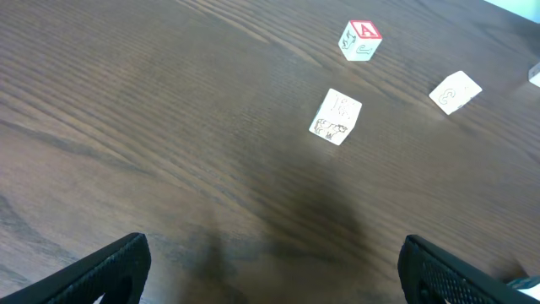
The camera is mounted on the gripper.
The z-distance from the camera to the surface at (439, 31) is 385mm.
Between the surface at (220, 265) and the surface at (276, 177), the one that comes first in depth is the surface at (220, 265).
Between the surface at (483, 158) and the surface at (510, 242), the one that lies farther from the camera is the surface at (483, 158).
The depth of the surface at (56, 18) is 245mm.
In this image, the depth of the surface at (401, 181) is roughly 236mm.
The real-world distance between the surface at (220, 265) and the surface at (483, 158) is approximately 276mm.
